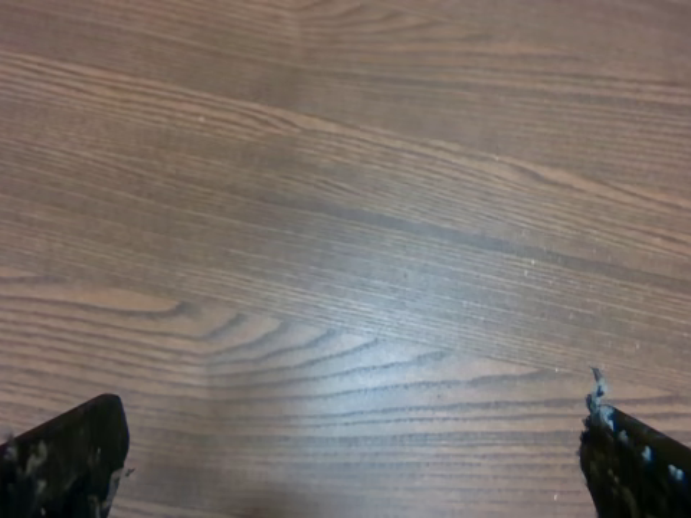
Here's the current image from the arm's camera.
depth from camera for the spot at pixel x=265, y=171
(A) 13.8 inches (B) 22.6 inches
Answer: A
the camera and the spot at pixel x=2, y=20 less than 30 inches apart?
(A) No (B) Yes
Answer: B
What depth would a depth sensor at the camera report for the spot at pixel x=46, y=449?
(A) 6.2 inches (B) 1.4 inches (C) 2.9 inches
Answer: C
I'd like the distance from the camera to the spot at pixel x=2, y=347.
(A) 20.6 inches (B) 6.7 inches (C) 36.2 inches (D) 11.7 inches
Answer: D
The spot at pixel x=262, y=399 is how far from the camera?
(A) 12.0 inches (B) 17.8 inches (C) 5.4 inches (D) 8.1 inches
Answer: A
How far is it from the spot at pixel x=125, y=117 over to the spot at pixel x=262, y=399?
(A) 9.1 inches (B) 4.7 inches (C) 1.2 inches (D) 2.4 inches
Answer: A
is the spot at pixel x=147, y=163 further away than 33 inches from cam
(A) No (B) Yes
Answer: A
